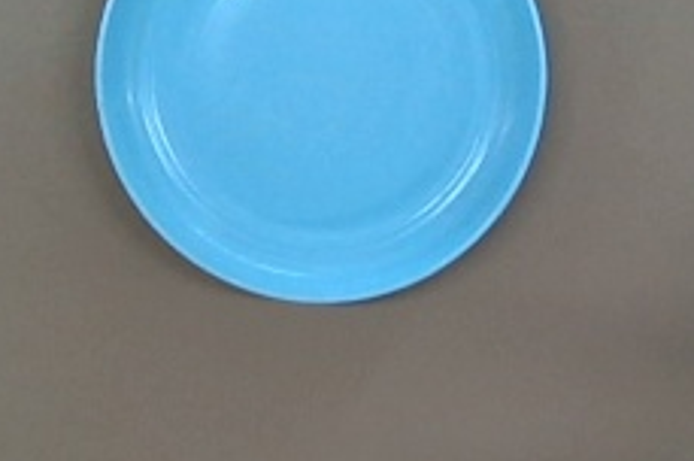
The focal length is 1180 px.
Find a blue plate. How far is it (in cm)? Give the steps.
Pixel: (322, 56)
Edge pixels: (98, 75), (543, 75)
Span in the image = 543 - 98 = 445 px
Physical span: about 19.9 cm
Depth = focal length * physical span / span in the image = 1180 * 19.9 / 445 = 52.8 cm
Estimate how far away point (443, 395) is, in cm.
57.3
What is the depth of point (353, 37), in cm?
53.1
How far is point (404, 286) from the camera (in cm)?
54.2
